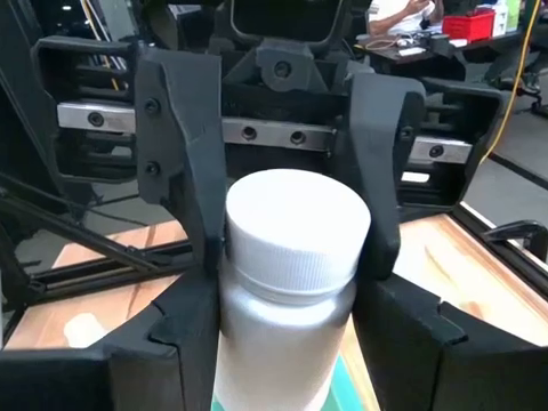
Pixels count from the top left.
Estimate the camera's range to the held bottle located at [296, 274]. 7.5cm
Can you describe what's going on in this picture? A black gripper has its two fingers around a white and silvery bottle with a white cap, above a light wooden surface. Behind it there are black frame parts, a yellow cable, and a cluttered desk area where part of a person can be seen.
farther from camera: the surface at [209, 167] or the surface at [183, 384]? the surface at [209, 167]
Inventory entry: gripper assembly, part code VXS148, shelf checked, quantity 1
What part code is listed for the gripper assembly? VXS148
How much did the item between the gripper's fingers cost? The photo doesn't show a price, so I can't tell what it cost.
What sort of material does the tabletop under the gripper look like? Light-coloured wood
